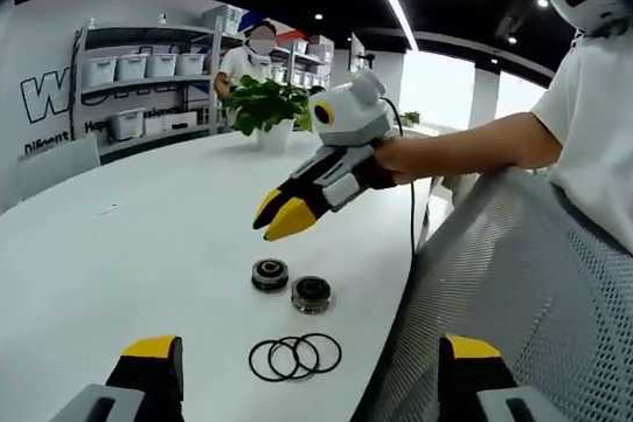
**Question:** Teleop here, how wide is the wheel at (270,276) so I can set the jaws? Measure in meters.
**Answer:** roughly 0.039m

**Question:** Estimate the distance from the camera to the potted plant at (269,106). Measure in meters.
**Answer:** roughly 0.807m

**Question:** Between the wheel at (270,276) and the person at (245,54), which is at greater depth?
**Answer:** the person

